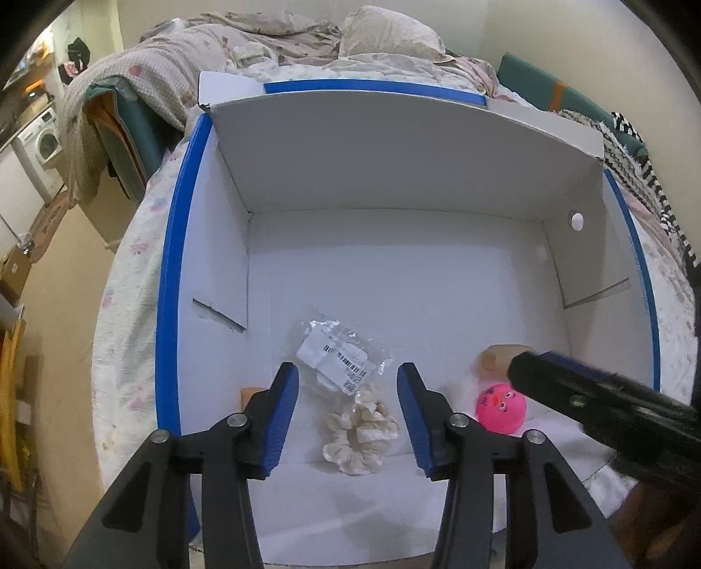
(1) The spot at [168, 232] — depth?
Solution: 95 mm
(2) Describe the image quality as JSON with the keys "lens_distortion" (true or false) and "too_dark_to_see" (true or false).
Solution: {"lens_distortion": true, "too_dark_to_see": false}
(3) Is distance camera to the pink ball located at [500, 407] smaller than 70 mm?
Solution: no
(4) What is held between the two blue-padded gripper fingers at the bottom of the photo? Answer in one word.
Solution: Nothing
(5) Verify: the spot at [356, 159] has smaller depth from the camera than the spot at [430, 375].
Solution: yes
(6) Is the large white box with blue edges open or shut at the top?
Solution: Open at the top
(7) Distance from camera: which is greater, the spot at [304, 408] or the spot at [366, 427]?
Solution: the spot at [304, 408]
